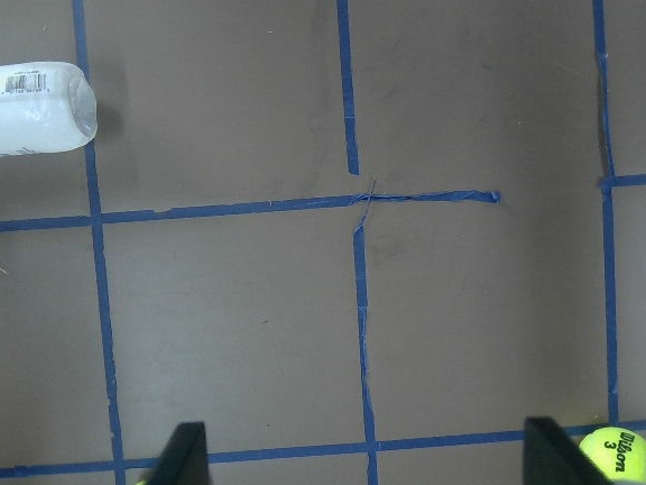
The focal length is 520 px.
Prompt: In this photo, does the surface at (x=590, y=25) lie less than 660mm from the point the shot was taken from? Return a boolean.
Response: True

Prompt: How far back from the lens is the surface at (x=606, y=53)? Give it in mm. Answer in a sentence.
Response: From the viewpoint of this photo, the surface at (x=606, y=53) is 482mm away.

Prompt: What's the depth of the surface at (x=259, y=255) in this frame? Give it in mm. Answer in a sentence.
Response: Along the camera's viewing axis, the surface at (x=259, y=255) is 490mm out.

